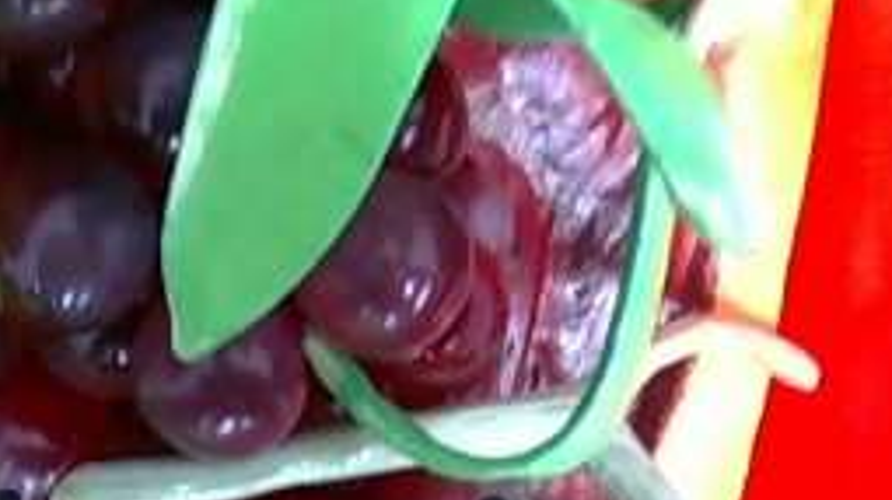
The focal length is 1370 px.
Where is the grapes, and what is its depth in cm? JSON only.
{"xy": [96, 246], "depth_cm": 14.3}
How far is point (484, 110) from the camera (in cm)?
19.8
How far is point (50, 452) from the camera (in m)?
0.164
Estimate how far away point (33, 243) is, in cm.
14.2
